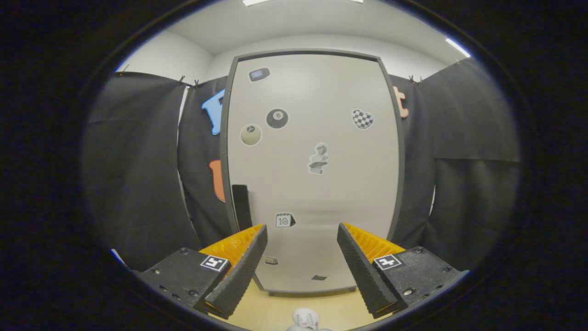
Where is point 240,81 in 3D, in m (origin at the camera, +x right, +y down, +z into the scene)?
(-0.136, -0.241, 0.273)

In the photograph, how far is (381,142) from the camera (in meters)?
0.27

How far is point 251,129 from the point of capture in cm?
28.0

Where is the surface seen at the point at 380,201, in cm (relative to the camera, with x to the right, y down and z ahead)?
(17.3, 7.2, 28.1)

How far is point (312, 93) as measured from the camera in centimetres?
26.8

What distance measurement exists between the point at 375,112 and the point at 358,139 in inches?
3.21

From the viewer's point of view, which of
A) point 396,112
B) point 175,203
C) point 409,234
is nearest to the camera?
point 396,112

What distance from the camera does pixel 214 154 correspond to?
83.3 cm

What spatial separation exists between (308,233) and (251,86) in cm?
39.1

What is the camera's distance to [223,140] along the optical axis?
0.925 ft

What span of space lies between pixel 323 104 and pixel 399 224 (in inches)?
43.88

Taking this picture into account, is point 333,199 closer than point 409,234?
Yes

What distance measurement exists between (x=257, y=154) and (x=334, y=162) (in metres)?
0.15

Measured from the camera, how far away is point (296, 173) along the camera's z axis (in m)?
0.28

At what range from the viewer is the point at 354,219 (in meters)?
0.29

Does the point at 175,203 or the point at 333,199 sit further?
the point at 175,203

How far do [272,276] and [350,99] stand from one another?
1.809 ft

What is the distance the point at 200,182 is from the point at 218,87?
807mm

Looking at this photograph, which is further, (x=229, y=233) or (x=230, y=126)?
(x=229, y=233)

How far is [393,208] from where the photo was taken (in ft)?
0.91

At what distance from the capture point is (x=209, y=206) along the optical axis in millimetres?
812

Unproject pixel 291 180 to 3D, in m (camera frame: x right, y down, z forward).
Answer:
(-0.014, 0.021, 0.285)

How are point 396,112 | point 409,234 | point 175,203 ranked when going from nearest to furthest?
1. point 396,112
2. point 175,203
3. point 409,234
